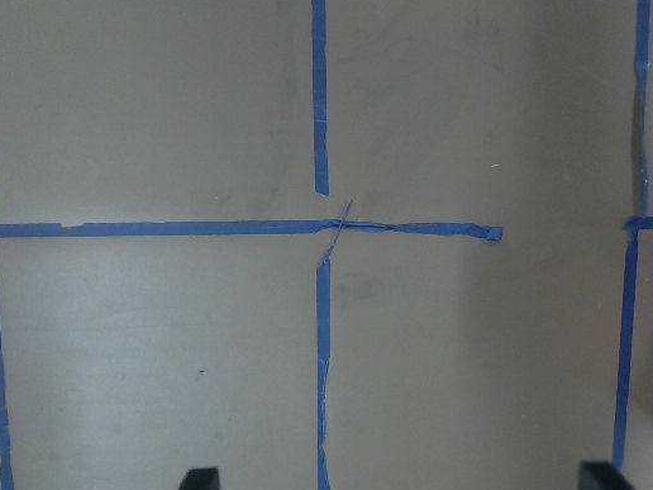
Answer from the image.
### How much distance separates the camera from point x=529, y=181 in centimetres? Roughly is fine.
~43 centimeters

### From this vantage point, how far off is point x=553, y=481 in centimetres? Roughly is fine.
~46 centimeters

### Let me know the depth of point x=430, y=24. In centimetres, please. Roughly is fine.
~42 centimeters

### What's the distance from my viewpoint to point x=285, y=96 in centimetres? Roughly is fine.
~43 centimeters

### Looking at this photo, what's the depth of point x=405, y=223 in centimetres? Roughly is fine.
~44 centimeters

